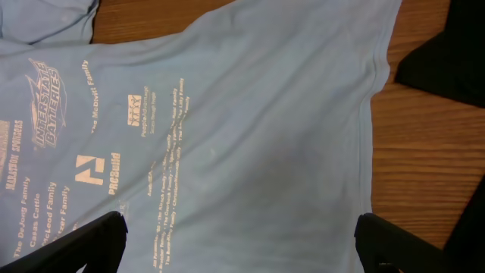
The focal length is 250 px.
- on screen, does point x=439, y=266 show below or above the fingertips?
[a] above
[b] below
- b
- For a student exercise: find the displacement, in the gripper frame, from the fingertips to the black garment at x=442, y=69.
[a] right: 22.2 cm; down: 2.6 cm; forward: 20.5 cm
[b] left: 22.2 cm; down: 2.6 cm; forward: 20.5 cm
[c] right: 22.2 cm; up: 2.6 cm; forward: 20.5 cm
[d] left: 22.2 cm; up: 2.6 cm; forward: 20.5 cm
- c
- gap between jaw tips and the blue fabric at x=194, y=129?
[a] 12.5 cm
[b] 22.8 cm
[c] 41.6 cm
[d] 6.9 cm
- b
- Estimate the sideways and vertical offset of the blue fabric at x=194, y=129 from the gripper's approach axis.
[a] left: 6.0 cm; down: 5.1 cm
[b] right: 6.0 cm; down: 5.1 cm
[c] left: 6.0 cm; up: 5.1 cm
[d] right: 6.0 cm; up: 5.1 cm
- a
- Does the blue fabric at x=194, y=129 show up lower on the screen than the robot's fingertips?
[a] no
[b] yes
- a
